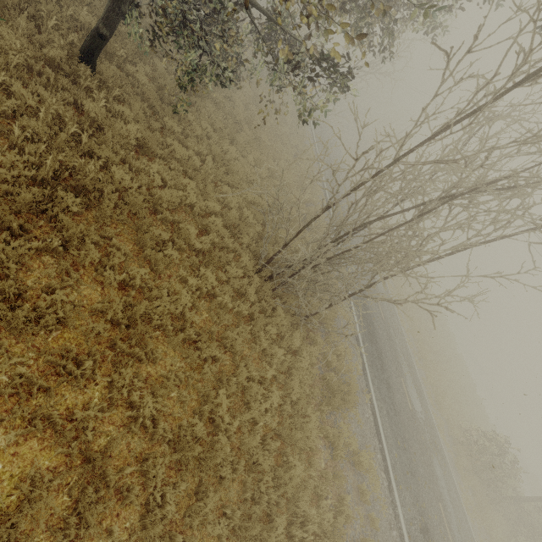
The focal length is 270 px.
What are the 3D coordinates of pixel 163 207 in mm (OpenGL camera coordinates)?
(-2918, 1705, -7324)

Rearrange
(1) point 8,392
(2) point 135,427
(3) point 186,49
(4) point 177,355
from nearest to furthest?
(1) point 8,392 < (2) point 135,427 < (4) point 177,355 < (3) point 186,49

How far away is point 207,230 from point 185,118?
16.0 feet

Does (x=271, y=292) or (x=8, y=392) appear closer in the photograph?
(x=8, y=392)

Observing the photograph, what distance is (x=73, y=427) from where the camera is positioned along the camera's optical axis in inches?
159

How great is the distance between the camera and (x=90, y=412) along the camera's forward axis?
13.0ft

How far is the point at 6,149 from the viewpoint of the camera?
532cm

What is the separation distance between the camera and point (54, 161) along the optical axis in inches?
209

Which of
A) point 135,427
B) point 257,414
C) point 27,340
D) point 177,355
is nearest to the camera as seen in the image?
point 27,340

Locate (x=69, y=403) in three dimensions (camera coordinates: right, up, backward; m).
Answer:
(-3.21, -2.10, -4.30)

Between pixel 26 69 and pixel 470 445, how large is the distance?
2623 centimetres

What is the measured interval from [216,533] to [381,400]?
8.87 metres

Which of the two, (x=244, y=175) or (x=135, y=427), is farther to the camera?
(x=244, y=175)

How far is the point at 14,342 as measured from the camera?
415 cm

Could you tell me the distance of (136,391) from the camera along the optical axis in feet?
16.7

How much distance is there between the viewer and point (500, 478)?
1617 centimetres

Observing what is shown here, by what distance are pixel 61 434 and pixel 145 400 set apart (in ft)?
3.87

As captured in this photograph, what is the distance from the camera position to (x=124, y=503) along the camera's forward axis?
4148 millimetres

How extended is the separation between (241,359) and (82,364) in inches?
149

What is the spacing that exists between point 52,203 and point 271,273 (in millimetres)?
6263

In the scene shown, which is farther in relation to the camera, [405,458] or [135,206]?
[405,458]

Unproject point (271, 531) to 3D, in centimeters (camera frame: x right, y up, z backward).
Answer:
(1, -522, -543)

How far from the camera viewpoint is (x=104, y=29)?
658 centimetres
